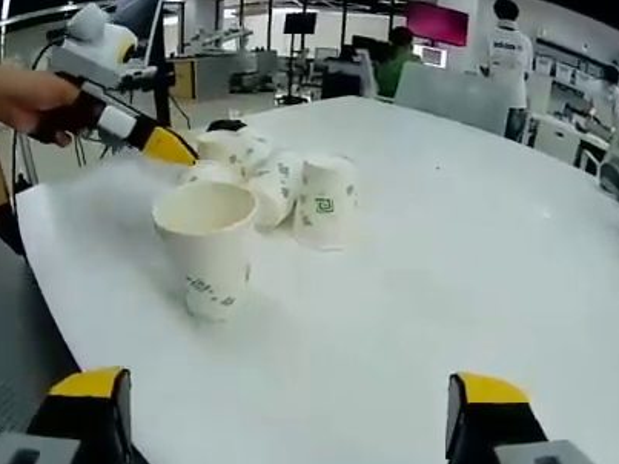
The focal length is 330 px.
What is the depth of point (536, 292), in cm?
27.0
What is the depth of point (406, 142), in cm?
70.8
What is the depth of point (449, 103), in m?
1.01
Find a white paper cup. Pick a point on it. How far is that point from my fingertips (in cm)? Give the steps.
Where the fingertips would meet: at (313, 353), depth ≈ 12.8 cm
White paper cup: at (205, 217), depth ≈ 24.9 cm
Forward = object depth − fingertip depth = 24.9 − 12.8 = 12.1 cm
Right of the fingertips ≈ -7.5 cm
Down from the fingertips ≈ -5.8 cm
Total distance = √(forward² + right² + down²) = √(12.1² + (-7.5)² + (-5.8)²) = 15.4 cm
